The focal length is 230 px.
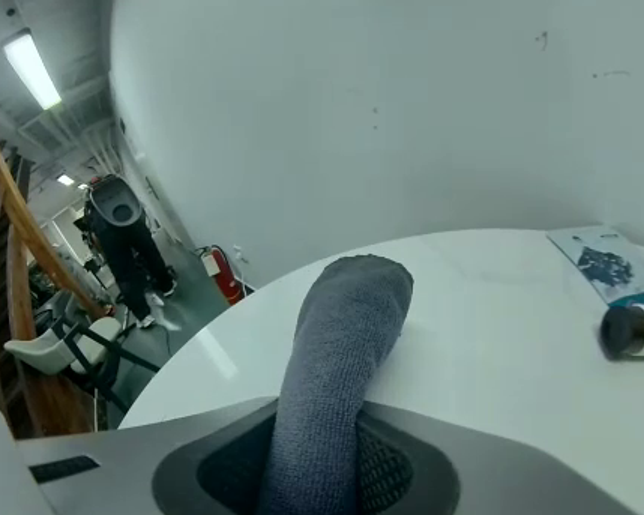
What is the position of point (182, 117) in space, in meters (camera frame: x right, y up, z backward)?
(-0.592, 0.629, -0.836)

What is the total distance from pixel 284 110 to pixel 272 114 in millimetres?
49

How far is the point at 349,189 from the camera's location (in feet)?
1.537

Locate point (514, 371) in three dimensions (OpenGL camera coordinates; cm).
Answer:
(12.9, -7.1, -11.4)

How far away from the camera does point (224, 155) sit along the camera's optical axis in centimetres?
75.8

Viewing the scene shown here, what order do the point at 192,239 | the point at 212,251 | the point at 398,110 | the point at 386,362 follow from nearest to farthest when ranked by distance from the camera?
the point at 386,362 → the point at 398,110 → the point at 212,251 → the point at 192,239

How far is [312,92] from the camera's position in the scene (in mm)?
393

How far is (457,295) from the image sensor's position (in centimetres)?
18.4

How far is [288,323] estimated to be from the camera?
0.689 ft

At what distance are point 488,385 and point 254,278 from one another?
1263 mm

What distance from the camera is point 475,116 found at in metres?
0.246

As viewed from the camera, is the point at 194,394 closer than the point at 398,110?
Yes

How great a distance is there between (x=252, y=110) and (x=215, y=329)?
1.816 feet

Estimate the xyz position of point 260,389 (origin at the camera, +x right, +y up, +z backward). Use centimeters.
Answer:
(-4.8, -10.3, -15.5)

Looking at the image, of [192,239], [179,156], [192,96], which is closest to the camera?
[192,96]

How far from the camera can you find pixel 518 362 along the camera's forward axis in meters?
0.117

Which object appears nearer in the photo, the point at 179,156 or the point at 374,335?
the point at 374,335

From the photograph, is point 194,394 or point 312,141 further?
point 312,141

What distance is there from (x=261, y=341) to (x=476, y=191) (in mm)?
343

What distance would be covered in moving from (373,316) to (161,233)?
13.954 ft

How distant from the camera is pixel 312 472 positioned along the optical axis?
0.057m

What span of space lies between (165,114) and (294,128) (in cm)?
98.9

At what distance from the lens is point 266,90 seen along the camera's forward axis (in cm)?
46.4
